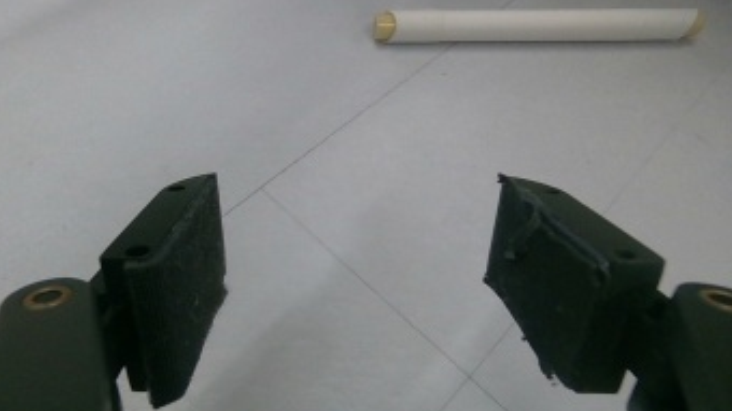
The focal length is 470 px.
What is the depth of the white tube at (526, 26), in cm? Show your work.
True span ≈ 14.5 cm
Edges: (373, 28), (700, 25)
Apparent span = √((700 − 373)² + (28 − 25)²) = 327 px
Depth = focal length × true span / apparent span = 470 × 14.5 / 327 = 20.8 cm
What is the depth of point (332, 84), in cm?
19.0
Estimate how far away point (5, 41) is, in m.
0.19
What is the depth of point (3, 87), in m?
0.18
